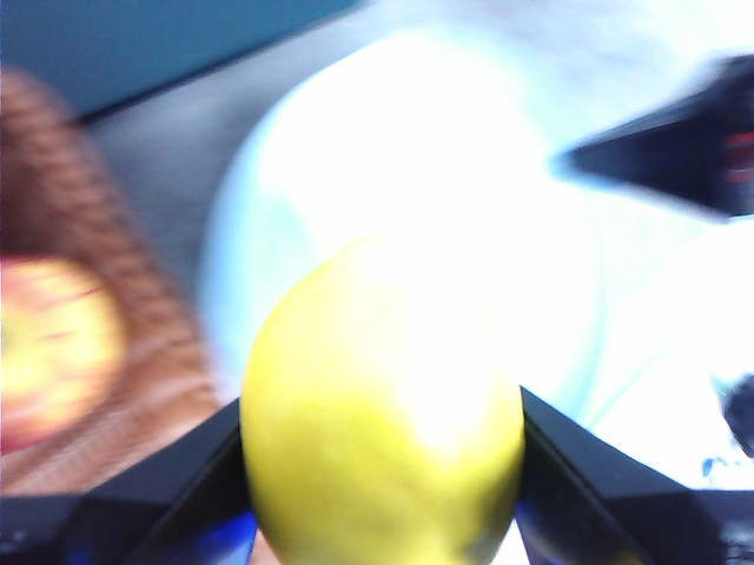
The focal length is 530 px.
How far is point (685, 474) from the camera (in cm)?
40.3
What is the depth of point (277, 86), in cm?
32.3
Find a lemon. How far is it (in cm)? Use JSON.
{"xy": [383, 414], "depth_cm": 8.1}
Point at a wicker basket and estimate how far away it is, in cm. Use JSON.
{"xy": [64, 211], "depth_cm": 22.2}
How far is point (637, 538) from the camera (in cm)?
7.6
